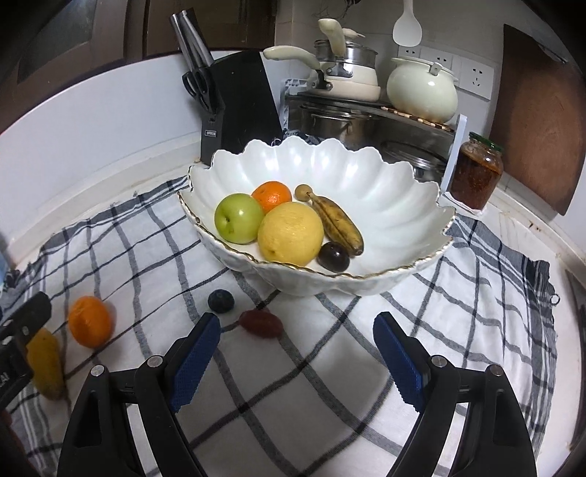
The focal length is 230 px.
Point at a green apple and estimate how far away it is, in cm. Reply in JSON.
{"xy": [238, 218], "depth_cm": 19.2}
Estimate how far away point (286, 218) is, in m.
0.174
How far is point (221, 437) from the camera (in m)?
0.101
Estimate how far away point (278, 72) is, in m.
0.430
